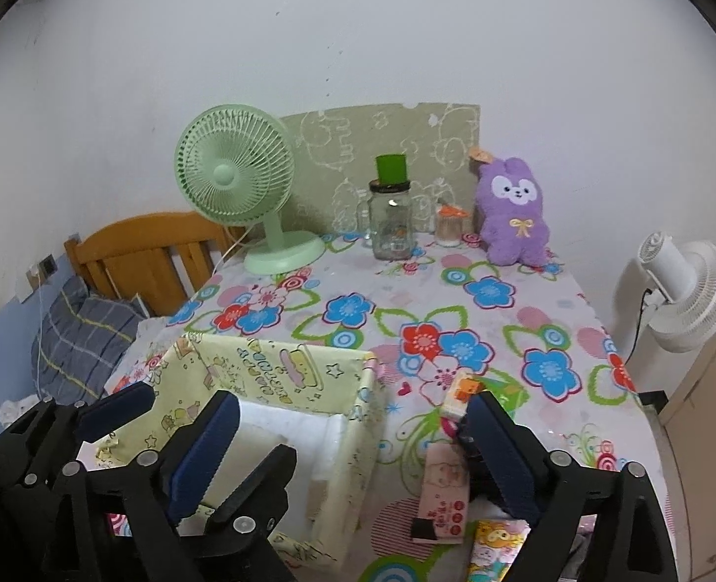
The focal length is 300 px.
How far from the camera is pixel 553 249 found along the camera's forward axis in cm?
61.5

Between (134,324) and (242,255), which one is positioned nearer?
(242,255)

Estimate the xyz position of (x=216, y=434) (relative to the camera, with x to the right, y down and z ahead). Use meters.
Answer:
(-0.047, 0.047, 0.084)

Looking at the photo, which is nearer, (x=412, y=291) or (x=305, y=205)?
(x=412, y=291)

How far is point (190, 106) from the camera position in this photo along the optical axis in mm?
565

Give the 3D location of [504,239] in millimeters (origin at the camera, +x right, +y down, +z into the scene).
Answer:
(257, -93, 489)

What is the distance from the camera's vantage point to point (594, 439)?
0.21m

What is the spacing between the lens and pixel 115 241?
791mm

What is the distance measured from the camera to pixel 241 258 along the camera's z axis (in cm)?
64.8

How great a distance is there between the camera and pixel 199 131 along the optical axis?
1.274ft

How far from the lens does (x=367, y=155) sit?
59.7 centimetres

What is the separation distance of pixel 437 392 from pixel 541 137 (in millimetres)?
559

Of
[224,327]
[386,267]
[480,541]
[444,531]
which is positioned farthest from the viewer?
[386,267]

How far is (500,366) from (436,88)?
1.694ft

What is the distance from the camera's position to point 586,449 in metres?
0.21

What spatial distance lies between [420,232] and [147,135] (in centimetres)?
77.9

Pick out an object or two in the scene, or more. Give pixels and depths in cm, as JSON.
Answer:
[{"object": "box", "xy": [276, 363], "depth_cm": 25.1}]

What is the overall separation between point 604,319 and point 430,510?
2.725 feet
